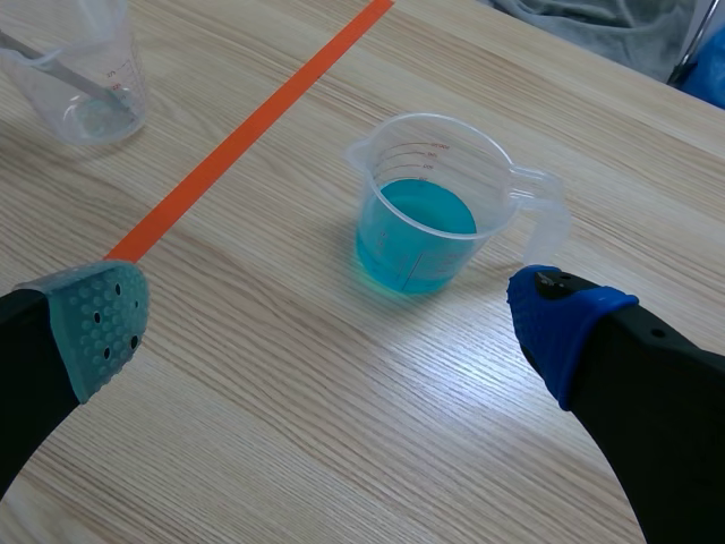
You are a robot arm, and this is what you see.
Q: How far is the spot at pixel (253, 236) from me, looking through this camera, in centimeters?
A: 31.7 centimeters.
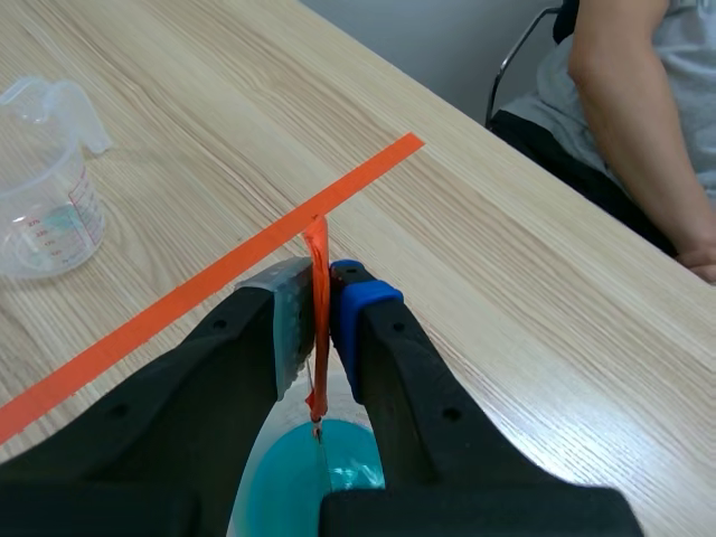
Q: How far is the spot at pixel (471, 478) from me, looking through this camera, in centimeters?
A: 5.5 centimeters.
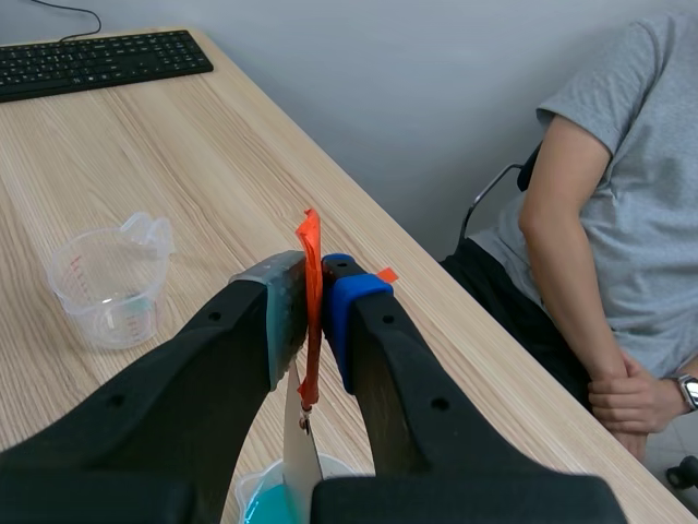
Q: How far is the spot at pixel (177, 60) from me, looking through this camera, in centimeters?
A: 71.0 centimeters.
